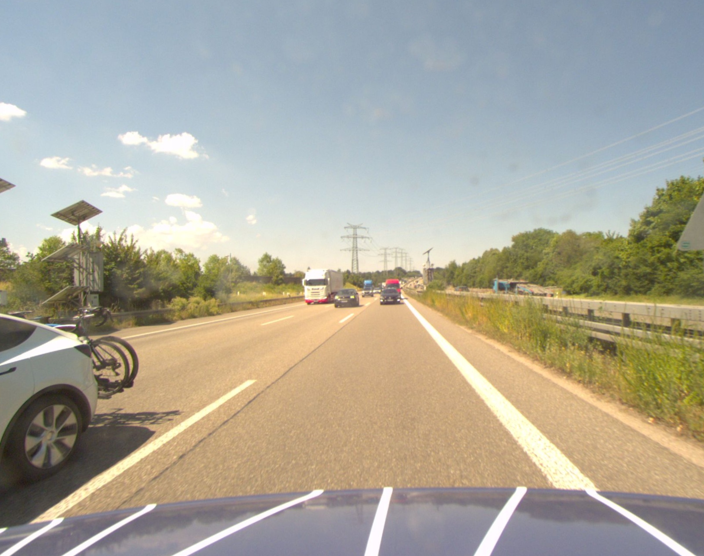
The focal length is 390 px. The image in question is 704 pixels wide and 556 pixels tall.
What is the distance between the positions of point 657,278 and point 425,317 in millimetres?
32192

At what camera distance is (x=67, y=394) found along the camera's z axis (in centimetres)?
393

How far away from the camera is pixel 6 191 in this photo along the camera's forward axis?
18329mm

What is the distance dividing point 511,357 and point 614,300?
1486 inches

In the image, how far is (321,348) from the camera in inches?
445

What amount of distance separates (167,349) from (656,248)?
4298cm

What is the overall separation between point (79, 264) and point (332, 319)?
43.1ft

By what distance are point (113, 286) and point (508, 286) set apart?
48553 millimetres

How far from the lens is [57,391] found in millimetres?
3847

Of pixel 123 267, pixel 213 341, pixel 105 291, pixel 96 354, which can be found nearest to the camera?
pixel 96 354

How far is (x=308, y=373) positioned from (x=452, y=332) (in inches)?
277

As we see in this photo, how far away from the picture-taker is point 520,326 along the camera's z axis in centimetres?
952

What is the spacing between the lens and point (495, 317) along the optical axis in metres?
11.4

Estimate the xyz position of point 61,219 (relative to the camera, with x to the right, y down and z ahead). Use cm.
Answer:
(-1413, -286, 2111)

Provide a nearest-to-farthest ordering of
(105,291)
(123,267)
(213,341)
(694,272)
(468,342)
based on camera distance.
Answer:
(468,342) < (213,341) < (105,291) < (123,267) < (694,272)

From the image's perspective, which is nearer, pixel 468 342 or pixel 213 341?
pixel 468 342

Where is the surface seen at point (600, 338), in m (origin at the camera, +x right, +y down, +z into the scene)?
(4.87, 1.18, 7.21)

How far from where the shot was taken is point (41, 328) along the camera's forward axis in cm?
546

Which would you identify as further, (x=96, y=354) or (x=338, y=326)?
(x=338, y=326)

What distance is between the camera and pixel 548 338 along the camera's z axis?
7989mm

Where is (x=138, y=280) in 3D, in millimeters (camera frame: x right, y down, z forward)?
(-14917, 206, 29743)

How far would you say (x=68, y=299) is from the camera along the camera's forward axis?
68.8 feet

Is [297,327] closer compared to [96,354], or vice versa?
[96,354]
